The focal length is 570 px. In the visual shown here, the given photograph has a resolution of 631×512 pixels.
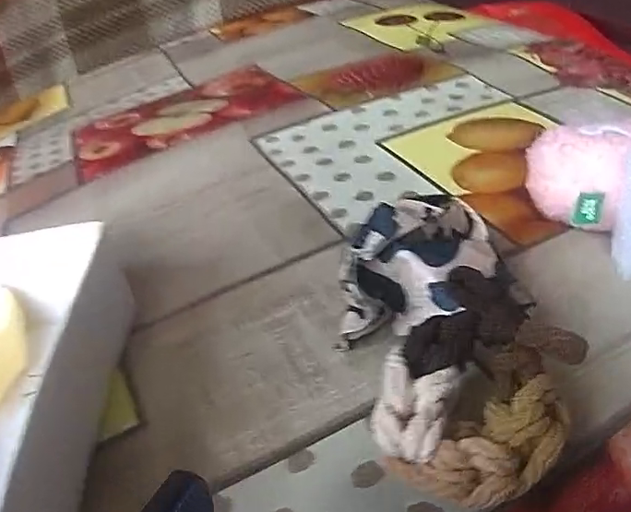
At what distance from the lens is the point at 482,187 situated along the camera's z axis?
260mm

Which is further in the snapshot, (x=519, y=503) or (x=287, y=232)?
(x=287, y=232)

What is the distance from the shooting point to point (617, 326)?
175mm

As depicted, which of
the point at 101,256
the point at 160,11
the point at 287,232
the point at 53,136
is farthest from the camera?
the point at 160,11

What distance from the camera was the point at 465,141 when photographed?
29.8 centimetres

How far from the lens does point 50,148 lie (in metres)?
0.403

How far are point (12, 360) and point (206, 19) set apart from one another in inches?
22.75

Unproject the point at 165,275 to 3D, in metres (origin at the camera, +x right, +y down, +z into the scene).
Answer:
(-0.066, 0.007, 0.242)

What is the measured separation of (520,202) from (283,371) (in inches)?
5.31

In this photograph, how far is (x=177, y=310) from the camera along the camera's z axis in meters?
0.221

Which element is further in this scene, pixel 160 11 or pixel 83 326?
pixel 160 11

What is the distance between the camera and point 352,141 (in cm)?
31.6

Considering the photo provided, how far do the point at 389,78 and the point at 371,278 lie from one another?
0.250 meters

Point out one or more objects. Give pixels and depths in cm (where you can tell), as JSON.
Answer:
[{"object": "white open box", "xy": [64, 320], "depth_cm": 15.9}, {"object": "black-and-white patterned cloth", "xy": [423, 275], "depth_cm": 16.7}, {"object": "braided rope coaster", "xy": [488, 440]}]

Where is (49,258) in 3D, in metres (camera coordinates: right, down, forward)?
(-0.105, -0.002, 0.206)

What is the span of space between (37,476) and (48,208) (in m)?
0.228

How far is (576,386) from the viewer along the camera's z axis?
6.24 inches

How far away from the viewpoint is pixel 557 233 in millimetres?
223
